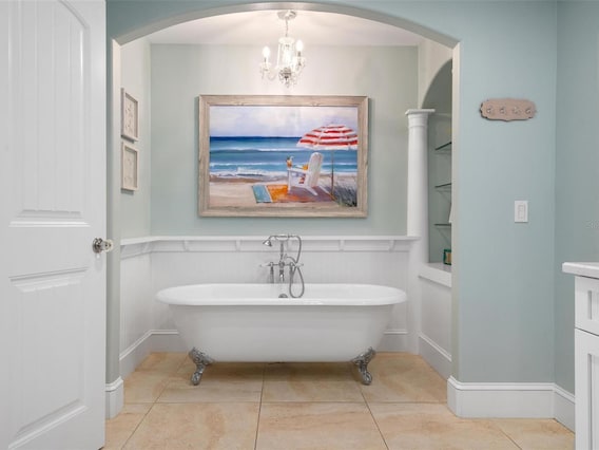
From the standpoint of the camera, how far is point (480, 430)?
2.39m

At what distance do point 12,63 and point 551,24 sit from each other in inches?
105

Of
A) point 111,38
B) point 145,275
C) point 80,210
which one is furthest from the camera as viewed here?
point 145,275

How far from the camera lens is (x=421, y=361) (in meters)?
3.57

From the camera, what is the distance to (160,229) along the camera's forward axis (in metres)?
3.77

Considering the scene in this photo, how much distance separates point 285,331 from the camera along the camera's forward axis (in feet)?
9.40

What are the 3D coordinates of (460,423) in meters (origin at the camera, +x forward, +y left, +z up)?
(2.47, -0.86, -1.06)

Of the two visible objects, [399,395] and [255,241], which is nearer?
[399,395]

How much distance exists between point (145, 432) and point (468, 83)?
2534mm

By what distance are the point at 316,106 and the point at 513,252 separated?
197 cm

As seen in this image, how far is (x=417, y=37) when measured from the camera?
145 inches

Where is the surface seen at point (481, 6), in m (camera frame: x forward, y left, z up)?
(2.57, -1.01, 1.21)

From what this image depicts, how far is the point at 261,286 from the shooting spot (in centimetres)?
357

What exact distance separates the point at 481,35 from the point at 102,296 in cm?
242

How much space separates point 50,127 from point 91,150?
0.24m

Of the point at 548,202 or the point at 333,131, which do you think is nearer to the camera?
the point at 548,202

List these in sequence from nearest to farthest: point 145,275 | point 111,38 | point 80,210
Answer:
point 80,210 < point 111,38 < point 145,275

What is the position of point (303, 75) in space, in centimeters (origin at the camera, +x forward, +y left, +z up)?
(380, -3, 125)

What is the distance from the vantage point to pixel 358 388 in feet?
9.68

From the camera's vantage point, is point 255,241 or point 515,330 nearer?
point 515,330

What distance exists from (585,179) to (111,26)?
263 centimetres

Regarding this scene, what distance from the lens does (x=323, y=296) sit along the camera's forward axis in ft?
11.8

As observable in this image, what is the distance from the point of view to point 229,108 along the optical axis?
375cm
